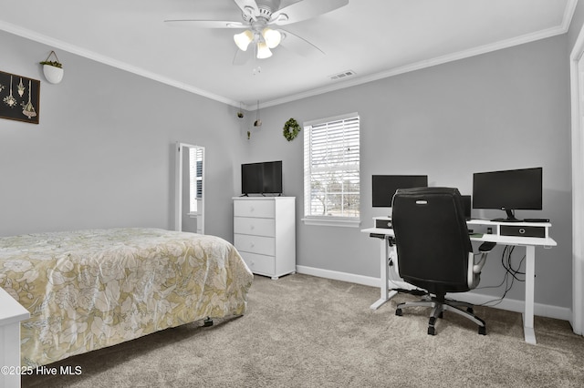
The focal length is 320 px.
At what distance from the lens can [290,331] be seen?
8.14 ft

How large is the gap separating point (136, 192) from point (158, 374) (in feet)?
7.23

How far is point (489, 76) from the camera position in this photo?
306 cm

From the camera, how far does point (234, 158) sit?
477cm

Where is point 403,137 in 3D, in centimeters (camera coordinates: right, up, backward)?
(123, 63, -355)

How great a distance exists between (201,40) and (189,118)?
1384 millimetres

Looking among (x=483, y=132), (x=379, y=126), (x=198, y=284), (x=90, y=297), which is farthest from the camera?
(x=379, y=126)

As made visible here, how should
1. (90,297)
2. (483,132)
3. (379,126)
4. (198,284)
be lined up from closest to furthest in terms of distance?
(90,297), (198,284), (483,132), (379,126)

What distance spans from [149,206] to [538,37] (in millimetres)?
4160

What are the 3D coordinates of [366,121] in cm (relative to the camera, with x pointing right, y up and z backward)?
(88, 86, -383)

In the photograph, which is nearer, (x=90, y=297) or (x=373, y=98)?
(x=90, y=297)

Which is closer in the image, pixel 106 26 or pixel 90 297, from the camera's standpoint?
pixel 90 297

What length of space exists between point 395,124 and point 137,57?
282cm

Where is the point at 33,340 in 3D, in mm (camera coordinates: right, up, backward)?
(-1325, -750, -1653)

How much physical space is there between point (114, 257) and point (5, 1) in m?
2.09

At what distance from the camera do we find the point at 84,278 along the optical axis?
1.86 metres

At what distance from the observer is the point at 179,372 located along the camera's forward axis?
1893 millimetres

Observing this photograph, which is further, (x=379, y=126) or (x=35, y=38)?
(x=379, y=126)

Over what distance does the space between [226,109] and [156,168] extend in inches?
56.2

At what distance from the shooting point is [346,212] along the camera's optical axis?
4031 millimetres

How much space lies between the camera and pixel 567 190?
2682 millimetres

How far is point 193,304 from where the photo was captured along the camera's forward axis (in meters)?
2.38

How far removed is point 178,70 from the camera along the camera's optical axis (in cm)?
361
